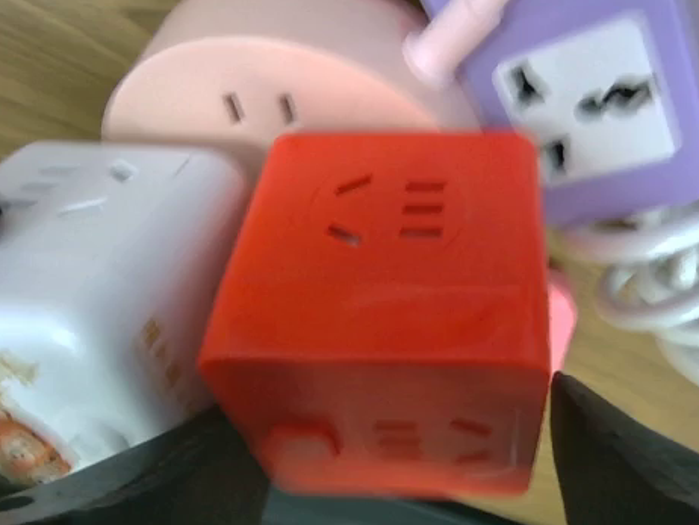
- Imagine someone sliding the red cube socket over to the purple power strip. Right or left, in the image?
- Right
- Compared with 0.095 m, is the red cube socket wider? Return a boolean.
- False
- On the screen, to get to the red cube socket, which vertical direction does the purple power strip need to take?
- Down
